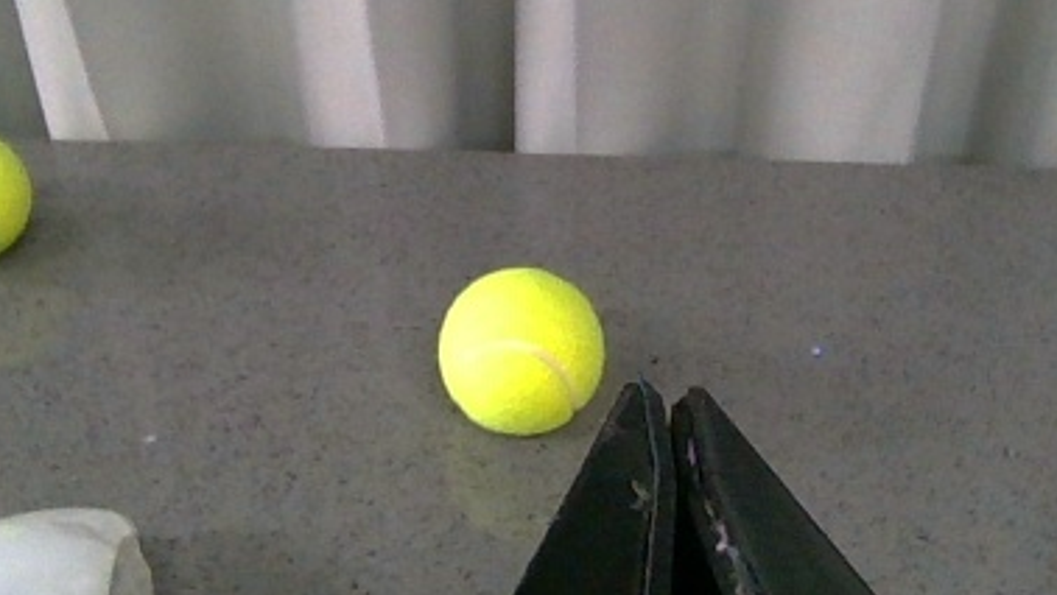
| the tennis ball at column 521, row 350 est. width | 65 millimetres |
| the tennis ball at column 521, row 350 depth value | 432 millimetres |
